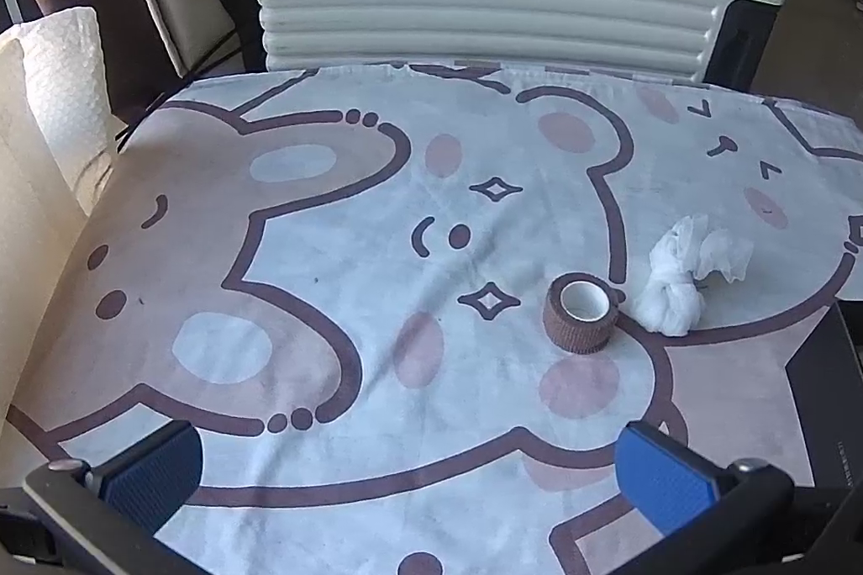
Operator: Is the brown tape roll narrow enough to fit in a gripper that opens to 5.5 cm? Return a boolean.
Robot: true
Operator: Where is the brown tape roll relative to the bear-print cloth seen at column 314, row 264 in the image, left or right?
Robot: right
